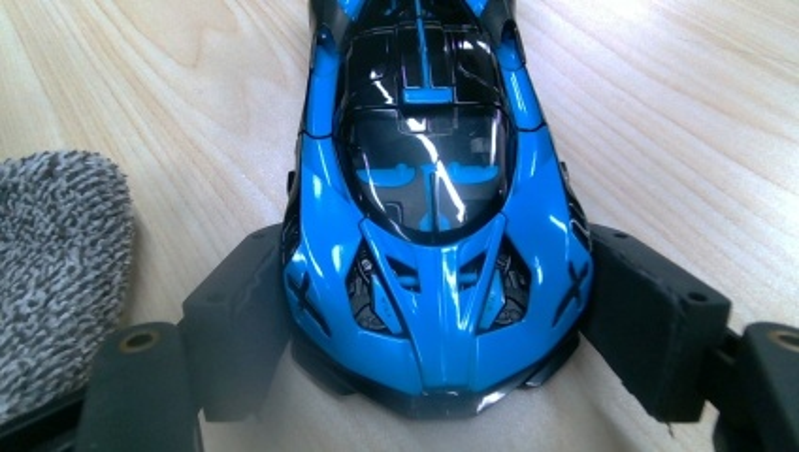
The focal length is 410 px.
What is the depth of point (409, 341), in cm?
7.3
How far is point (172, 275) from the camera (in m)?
0.11
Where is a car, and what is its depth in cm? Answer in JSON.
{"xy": [436, 238], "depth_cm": 7.5}
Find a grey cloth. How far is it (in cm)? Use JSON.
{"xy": [65, 198], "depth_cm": 9.0}
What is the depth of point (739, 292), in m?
0.11
